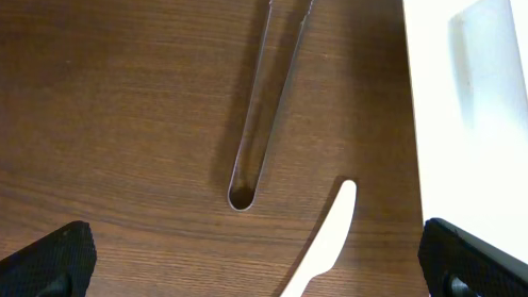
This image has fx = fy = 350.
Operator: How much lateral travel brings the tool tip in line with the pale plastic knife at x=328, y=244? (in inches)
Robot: right: 2.2
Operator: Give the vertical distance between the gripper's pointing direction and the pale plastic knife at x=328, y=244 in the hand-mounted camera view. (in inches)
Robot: down: 5.5
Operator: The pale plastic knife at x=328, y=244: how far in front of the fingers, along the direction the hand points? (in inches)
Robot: 5.2
